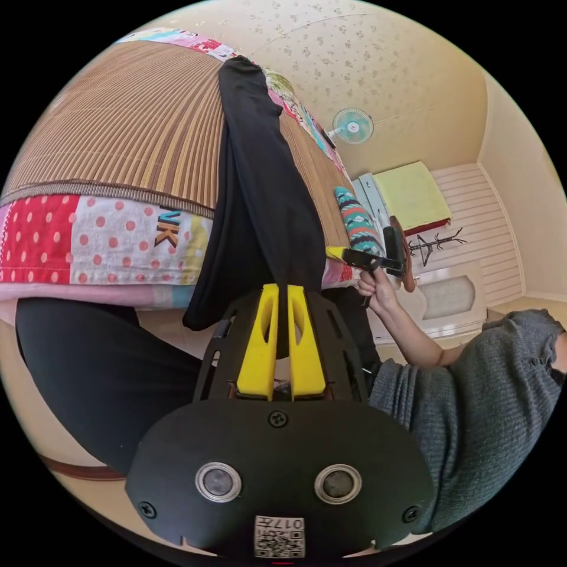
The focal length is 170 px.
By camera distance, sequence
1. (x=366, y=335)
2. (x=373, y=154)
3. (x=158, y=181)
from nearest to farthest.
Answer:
(x=158, y=181) < (x=366, y=335) < (x=373, y=154)

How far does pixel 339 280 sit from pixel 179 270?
1.709ft

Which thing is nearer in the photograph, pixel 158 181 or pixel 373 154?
pixel 158 181

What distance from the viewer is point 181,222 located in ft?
0.561

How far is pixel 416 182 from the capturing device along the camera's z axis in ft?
5.641

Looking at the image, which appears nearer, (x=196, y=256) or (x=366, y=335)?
(x=196, y=256)

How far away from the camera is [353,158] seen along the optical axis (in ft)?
5.778

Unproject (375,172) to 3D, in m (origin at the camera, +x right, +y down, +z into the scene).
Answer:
(1.397, -1.856, 2.011)

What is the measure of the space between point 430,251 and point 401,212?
729 millimetres

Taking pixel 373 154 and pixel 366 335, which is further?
pixel 373 154

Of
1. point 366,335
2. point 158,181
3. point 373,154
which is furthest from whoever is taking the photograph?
point 373,154

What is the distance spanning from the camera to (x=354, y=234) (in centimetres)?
72.2

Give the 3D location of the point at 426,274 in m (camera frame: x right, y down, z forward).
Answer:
(2.107, -0.235, 2.002)

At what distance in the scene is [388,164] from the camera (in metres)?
1.819

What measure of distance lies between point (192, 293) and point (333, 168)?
1175 millimetres

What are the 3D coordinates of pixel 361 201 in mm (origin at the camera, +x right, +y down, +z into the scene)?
(1123, -1340, 2156)

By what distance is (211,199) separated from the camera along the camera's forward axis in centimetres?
19.6

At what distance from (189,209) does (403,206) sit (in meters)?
2.767

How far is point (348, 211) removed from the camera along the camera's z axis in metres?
0.737

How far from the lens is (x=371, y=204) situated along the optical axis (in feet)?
6.812

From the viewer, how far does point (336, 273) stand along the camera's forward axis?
0.549 m

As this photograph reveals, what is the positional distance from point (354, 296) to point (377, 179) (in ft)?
8.193

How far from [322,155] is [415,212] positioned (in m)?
1.947
